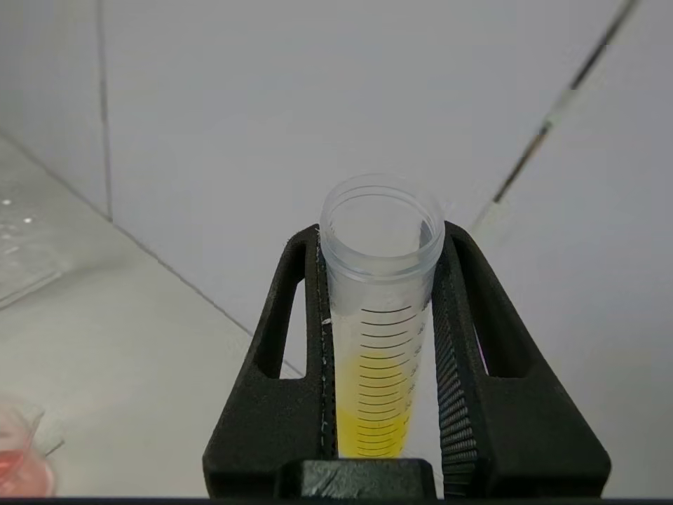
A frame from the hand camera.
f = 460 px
Question: Which is closer to where the photo was taken from, the spot at [181, 273] or the spot at [359, 266]?
Answer: the spot at [359, 266]

Question: From the camera's point of view, which is nearer: the spot at [84, 468] or the yellow test tube at [380, 337]?
Answer: the yellow test tube at [380, 337]

Question: Estimate depth: the spot at [500, 240]. Round it. Write numbers in words.
Answer: thirty-two centimetres

Question: If I'm looking through this camera, how far away is the spot at [266, 108]? Round it. Write numbers in words.
Answer: thirty-seven centimetres

